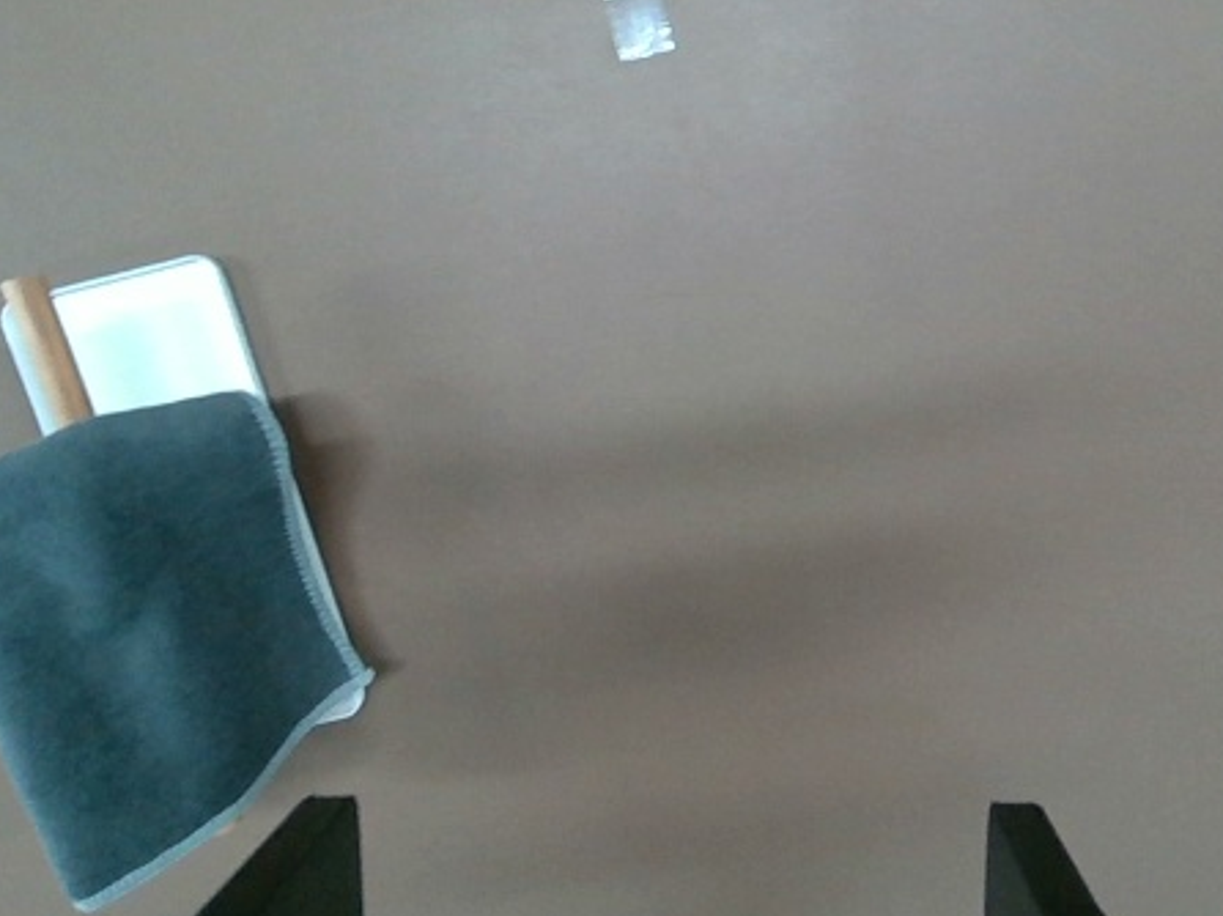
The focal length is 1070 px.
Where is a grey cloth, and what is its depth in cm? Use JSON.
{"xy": [130, 601], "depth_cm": 42.7}
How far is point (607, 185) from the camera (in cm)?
50.5
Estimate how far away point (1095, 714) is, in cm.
56.5
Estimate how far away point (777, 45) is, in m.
0.49
